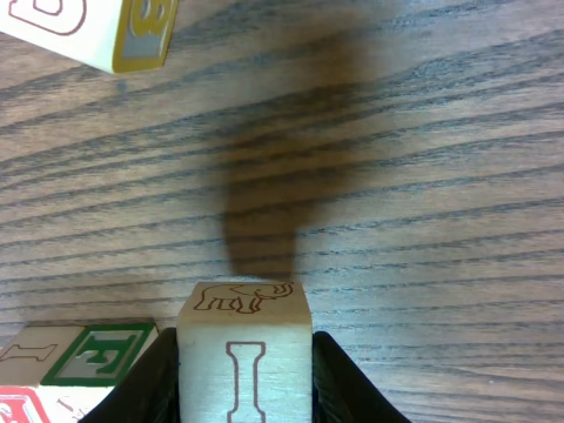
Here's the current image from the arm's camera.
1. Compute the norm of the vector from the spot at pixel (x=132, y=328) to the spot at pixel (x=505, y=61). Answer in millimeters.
146 millimeters
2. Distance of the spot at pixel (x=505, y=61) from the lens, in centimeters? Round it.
10 centimeters
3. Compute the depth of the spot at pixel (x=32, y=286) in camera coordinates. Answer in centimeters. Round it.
14 centimeters
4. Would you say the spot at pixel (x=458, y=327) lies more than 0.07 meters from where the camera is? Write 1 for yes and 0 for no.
1
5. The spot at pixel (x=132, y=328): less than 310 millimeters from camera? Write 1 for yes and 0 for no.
1
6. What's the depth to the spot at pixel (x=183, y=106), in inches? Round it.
4 inches
